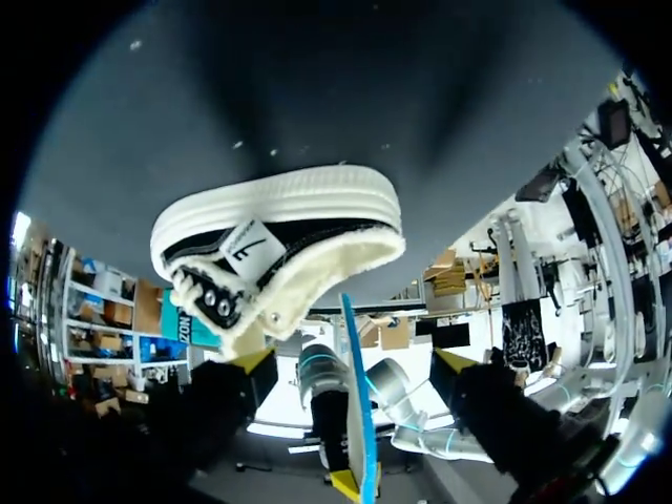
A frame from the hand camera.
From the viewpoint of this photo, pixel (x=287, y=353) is 3.02 meters away.
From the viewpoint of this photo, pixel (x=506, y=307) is 1.38 meters away.
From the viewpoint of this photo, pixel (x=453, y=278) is 2.84 meters away.
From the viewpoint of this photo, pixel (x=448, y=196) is 0.16 meters away.
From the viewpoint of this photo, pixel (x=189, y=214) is 0.13 meters away.
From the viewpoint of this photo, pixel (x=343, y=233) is 0.12 meters away.
